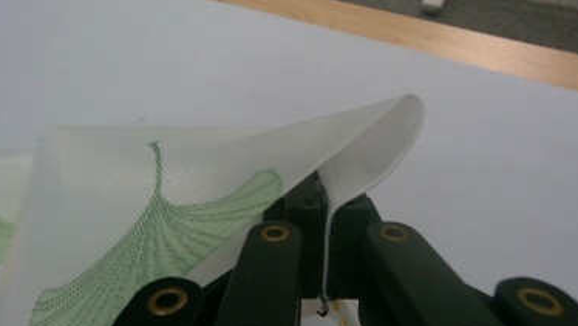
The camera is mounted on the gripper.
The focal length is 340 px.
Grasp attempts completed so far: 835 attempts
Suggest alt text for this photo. A dark gripper pinches the edge of a white mesh item with a green leaf-like design.
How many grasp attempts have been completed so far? 835 grasp attempts have been completed so far.
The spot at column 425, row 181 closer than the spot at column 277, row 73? yes
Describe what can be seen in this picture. Dark jaws with brass-coloured rings hold a folded piece of whitish mesh material printed with a green fan-shaped pattern, above a white surface with a wooden edge.
